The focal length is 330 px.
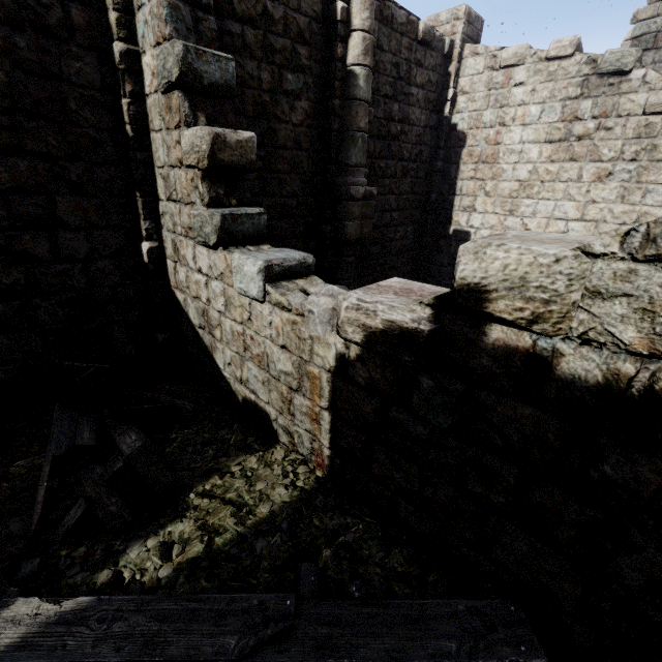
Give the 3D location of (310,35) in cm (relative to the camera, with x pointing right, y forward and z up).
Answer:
(-41, 679, 605)

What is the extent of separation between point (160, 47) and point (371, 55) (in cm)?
497

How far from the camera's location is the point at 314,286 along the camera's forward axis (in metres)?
3.97

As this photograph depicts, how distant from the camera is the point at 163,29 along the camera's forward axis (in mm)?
4105

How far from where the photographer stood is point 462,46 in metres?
9.87

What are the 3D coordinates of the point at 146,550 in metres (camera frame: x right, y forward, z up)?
(-1.69, 3.04, -2.02)

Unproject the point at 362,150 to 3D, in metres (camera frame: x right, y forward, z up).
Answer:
(0.75, 7.85, 4.28)

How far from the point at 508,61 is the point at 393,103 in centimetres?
346

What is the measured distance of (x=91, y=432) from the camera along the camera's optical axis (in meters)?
4.29

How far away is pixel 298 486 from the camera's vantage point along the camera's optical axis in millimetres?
3752

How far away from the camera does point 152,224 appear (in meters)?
5.50

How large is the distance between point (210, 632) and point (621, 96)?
1215 centimetres

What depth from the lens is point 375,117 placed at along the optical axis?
8.73 metres

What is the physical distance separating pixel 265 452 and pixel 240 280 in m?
2.21

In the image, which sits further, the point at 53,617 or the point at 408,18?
the point at 408,18

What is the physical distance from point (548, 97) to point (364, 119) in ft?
17.3

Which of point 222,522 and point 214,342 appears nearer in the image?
point 222,522

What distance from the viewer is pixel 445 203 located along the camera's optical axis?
1134 centimetres

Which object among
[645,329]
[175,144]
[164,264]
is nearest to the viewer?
[645,329]

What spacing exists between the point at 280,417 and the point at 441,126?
1079cm

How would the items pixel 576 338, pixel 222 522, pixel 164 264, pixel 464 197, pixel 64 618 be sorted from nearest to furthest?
pixel 576 338 → pixel 64 618 → pixel 222 522 → pixel 164 264 → pixel 464 197

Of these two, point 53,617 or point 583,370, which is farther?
point 53,617

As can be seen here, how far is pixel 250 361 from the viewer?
445 cm
